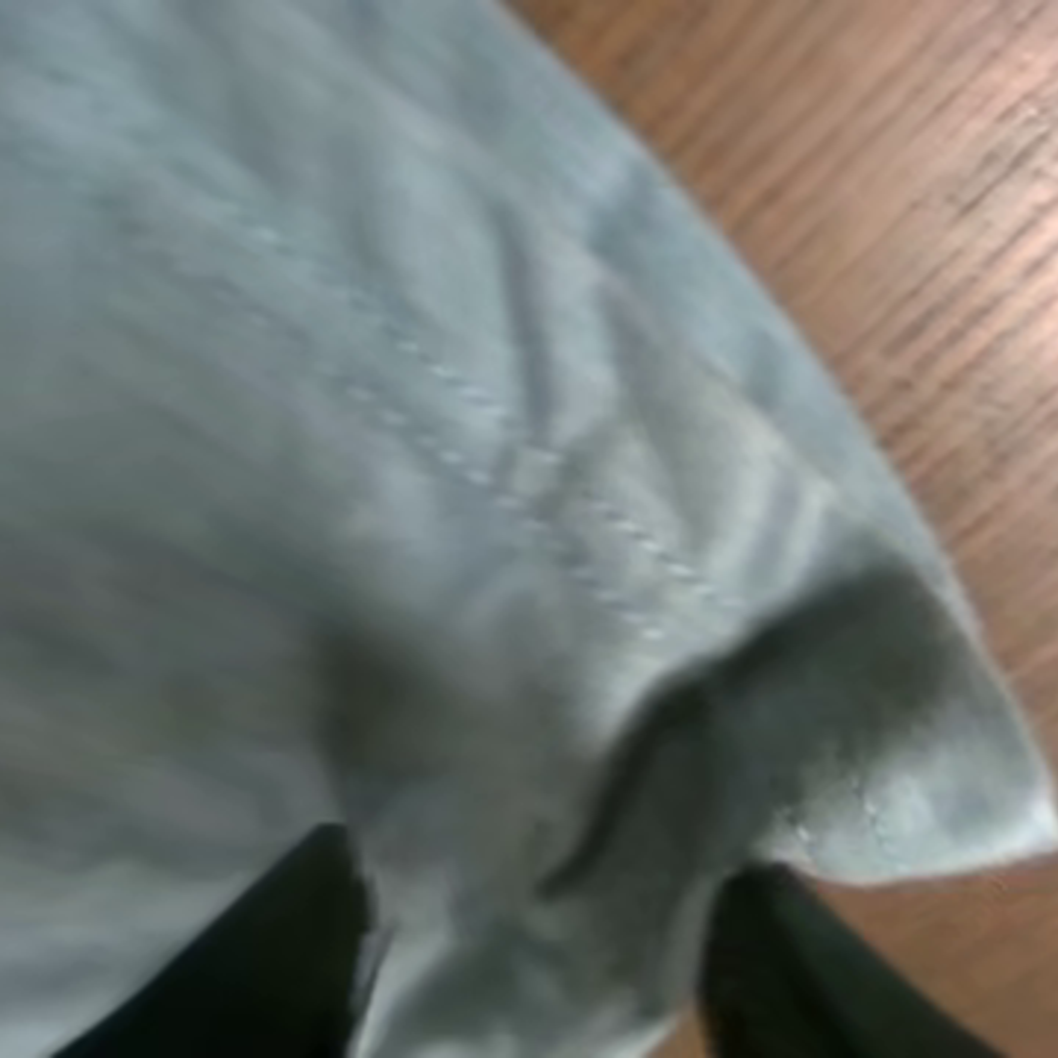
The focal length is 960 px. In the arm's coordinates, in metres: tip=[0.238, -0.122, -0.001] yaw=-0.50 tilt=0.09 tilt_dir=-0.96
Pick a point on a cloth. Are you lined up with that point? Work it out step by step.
Cloth: at (245, 471)
Spot straight below the gripper: (520, 831)
Gap right in the image ≈ -0.023 m
Gap up in the image ≈ 0.041 m
Image right, in the arm's axes = (cos(yaw), sin(yaw)) = (cos(-0.50), sin(-0.50)) = (0.878, -0.479)
Image up, in the arm's axes = (-sin(yaw), cos(yaw)) = (0.479, 0.878)
Move = gap right · image right + gap up · image up = -0.023 · (0.878, -0.479) + 0.041 · (0.479, 0.878) = (-0.001, 0.047) m
Goal = tip + move = (0.238, -0.122) + (-0.001, 0.047) = (0.237, -0.075) m
Length of the move = √((-0.001)² + 0.047²) = 0.047 m
Lined up (within 0.02 m)? 0.047 ≥ 0.02, so no
